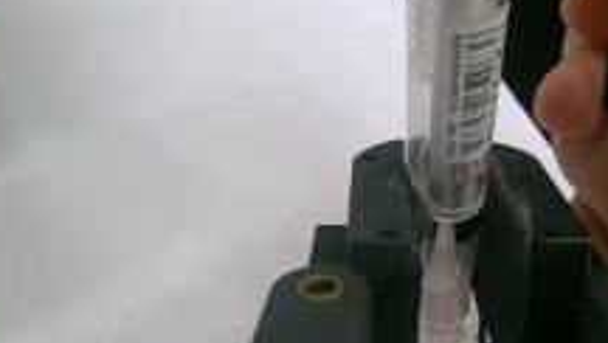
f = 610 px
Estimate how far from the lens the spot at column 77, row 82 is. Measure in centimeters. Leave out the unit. 16.2
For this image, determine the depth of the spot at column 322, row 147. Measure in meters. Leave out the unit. 0.225
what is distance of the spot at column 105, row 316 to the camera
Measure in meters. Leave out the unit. 0.133
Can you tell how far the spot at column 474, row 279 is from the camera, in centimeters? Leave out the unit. 10.0
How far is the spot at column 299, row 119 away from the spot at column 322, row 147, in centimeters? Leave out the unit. 1.3
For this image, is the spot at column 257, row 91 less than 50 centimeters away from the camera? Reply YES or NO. YES
